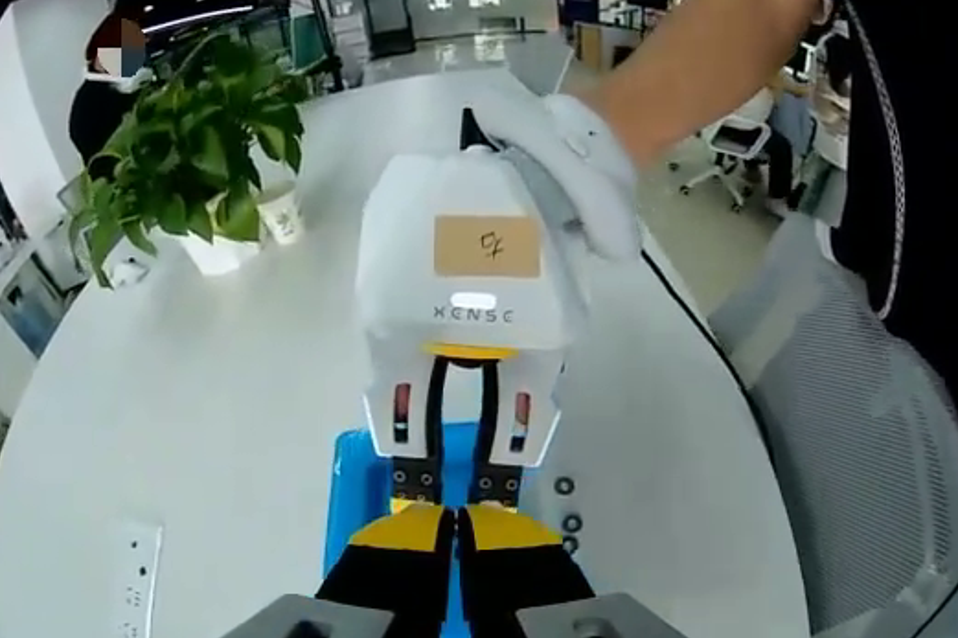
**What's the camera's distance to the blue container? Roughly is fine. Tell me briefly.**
About 28 centimeters from the camera.

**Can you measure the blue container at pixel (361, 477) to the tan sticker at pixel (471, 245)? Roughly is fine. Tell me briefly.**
Roughly 25 centimeters.

